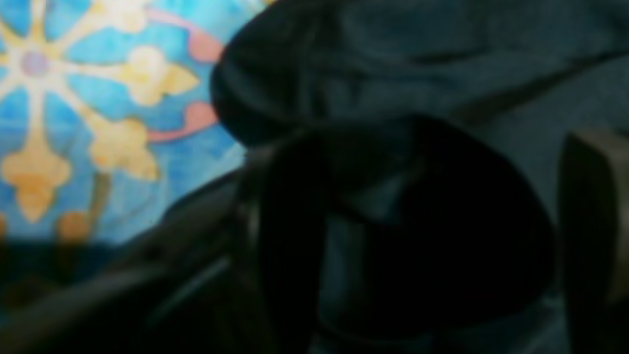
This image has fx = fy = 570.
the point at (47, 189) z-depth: 14.2 cm.
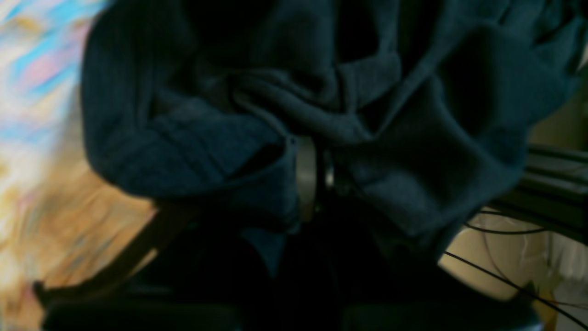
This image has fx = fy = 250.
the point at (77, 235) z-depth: 9.3 cm.
